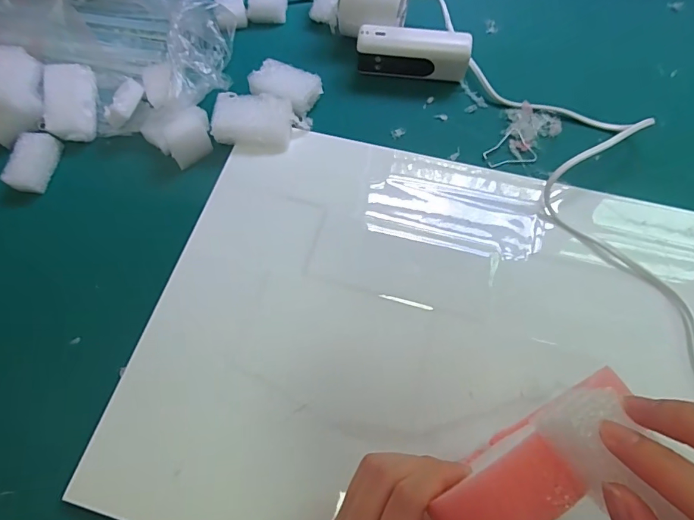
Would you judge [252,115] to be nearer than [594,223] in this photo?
No

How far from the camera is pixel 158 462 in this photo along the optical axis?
0.264 metres

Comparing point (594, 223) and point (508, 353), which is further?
point (594, 223)

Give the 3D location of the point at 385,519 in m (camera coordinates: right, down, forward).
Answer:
(0.017, 0.112, 0.191)

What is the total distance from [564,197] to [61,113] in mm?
410

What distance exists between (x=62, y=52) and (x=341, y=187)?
0.280 m

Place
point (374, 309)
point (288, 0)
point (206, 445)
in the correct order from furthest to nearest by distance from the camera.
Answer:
1. point (288, 0)
2. point (374, 309)
3. point (206, 445)

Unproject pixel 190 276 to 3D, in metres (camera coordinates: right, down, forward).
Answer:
(-0.111, 0.012, 0.313)

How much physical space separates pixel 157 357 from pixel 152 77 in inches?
9.48

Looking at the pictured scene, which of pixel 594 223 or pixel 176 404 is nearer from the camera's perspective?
pixel 176 404

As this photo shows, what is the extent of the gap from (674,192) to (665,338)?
0.132 meters

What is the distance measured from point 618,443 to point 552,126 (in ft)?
0.993

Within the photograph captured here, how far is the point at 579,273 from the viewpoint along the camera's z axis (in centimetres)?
30.7

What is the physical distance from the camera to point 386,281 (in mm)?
315

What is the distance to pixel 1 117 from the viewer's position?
0.363 meters

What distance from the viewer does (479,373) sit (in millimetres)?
283

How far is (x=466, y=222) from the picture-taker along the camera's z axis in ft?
1.083

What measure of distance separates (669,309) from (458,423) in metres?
0.164

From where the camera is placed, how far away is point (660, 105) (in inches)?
15.30

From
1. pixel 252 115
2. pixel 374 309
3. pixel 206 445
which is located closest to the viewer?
pixel 206 445

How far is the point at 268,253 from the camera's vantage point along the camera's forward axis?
0.322 meters

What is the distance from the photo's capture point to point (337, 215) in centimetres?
33.7

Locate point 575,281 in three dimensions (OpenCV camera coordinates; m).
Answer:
(0.158, 0.015, 0.304)
